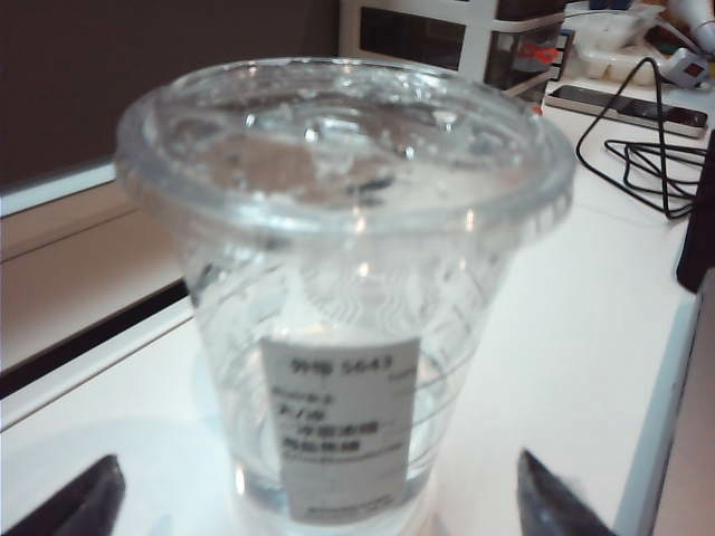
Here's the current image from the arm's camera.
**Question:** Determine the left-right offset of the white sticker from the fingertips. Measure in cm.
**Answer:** 0.4 cm right

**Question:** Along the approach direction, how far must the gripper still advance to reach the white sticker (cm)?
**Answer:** 1.3 cm

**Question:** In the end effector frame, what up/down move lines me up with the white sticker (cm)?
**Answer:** 0.5 cm up

